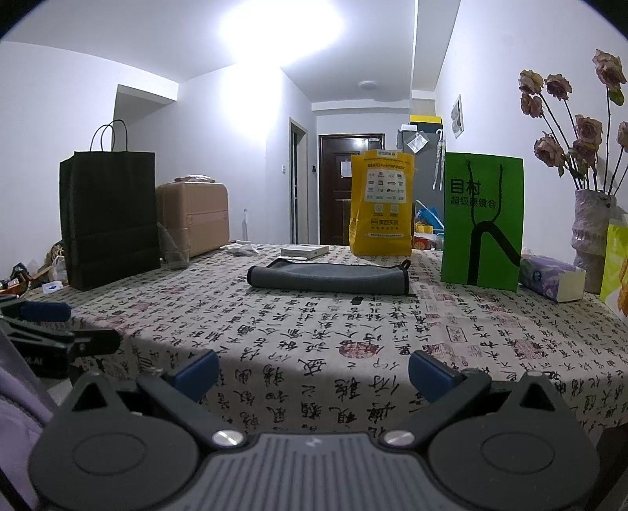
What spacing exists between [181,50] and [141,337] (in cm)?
345.8

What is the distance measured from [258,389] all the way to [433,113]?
4204 millimetres

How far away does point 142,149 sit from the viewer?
3251 mm

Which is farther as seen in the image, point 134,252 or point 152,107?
point 152,107

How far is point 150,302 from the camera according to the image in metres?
0.454

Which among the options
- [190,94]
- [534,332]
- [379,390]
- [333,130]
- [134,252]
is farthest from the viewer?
[333,130]

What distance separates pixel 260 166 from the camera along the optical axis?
3.023 m

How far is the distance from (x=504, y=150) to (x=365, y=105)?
12.369ft

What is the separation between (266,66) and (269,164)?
4.191 feet

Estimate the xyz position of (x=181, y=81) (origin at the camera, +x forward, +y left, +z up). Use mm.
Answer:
(2940, 1831, 2733)

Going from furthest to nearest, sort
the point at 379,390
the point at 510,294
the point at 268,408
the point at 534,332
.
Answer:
the point at 510,294 → the point at 534,332 → the point at 268,408 → the point at 379,390

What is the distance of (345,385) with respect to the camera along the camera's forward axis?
0.854ft

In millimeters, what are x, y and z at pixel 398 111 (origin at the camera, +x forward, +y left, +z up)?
(4179, -1401, 2922)

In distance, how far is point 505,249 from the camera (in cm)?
48.8

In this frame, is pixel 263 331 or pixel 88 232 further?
pixel 88 232

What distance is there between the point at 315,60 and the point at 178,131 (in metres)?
1.957

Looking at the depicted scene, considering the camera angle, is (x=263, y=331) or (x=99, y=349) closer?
(x=99, y=349)

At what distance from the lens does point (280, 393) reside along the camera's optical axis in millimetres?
278

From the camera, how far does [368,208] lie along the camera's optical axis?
0.793 metres

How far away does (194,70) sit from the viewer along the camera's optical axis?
106.88 inches

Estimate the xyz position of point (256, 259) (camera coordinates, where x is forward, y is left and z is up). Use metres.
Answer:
(0.816, 0.170, 0.070)

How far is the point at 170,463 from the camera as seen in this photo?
0.143 ft

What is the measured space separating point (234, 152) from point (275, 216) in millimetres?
921
